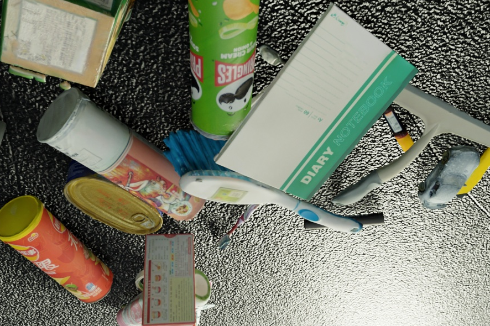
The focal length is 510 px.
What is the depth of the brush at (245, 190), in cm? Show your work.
Edge pixels: (164, 153), (362, 225)
Physical size across the line of sight ≈ 28.1 cm
Size in the image = sqrt((362 - 164)^2 + (225 - 153)^2) = 211 px
Depth = focal length * physical size / size in the image = 510 * 28.1 / 211 = 67.9 cm
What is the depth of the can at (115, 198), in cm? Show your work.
Edge pixels: (67, 174), (160, 228)
Physical size across the line of sight ≈ 14.7 cm
Size in the image = sqrt((160 - 67)^2 + (228 - 174)^2) = 108 px
Depth = focal length * physical size / size in the image = 510 * 14.7 / 108 = 69.4 cm
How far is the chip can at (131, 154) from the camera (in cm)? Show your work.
Edge pixels: (44, 111), (204, 203)
Physical size across the line of sight ≈ 22.8 cm
Size in the image = sqrt((204 - 44)^2 + (203 - 111)^2) = 185 px
Depth = focal length * physical size / size in the image = 510 * 22.8 / 185 = 62.9 cm
